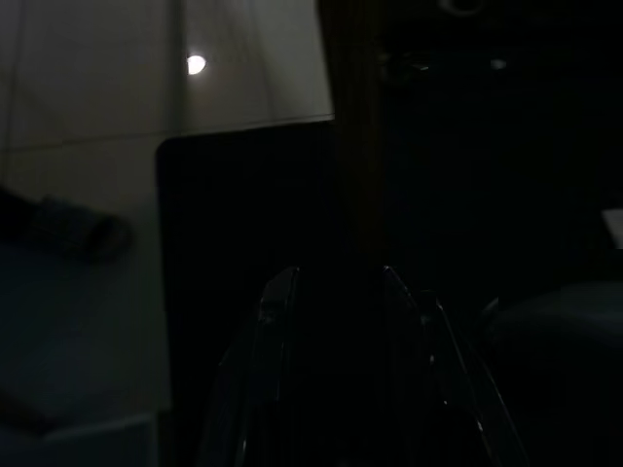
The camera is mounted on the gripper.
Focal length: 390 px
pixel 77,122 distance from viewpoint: 93.0 centimetres
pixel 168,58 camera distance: 100.8 centimetres
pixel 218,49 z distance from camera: 103.0 centimetres
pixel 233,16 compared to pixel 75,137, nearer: pixel 75,137
